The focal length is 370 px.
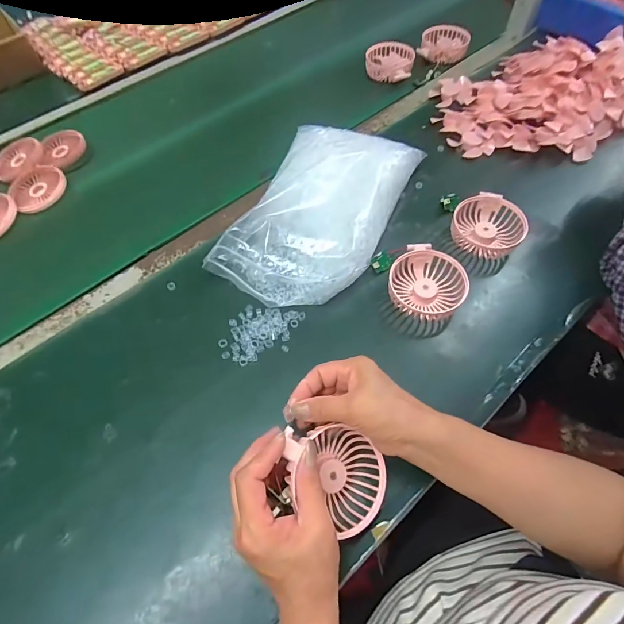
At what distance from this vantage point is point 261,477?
0.892 feet

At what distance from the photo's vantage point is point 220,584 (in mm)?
313

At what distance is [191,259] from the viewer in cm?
49.3

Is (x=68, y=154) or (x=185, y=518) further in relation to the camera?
(x=68, y=154)

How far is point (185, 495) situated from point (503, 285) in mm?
443

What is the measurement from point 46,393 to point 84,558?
172 mm

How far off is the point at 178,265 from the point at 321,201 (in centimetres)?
20.6

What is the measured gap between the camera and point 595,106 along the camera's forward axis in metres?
0.597

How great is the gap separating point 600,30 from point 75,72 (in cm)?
102.7

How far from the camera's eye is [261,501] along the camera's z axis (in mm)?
265

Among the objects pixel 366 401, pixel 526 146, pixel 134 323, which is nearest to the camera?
pixel 366 401

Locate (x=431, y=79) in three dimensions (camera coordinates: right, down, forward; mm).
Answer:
(226, -439, 698)

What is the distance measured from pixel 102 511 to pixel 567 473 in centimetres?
40.7

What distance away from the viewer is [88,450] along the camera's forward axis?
0.371 metres

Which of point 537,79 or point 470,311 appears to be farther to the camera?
point 537,79

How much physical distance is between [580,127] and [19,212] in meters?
0.870

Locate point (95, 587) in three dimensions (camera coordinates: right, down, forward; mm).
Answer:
(-184, 234, 313)

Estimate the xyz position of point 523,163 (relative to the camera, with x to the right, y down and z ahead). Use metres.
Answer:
(0.334, -0.235, 0.584)

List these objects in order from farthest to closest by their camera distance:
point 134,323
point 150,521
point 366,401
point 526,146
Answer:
point 526,146, point 134,323, point 150,521, point 366,401

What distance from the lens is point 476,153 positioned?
1.903 ft

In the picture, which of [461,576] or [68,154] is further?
[68,154]

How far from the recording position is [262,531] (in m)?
0.255

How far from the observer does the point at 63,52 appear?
81.0cm
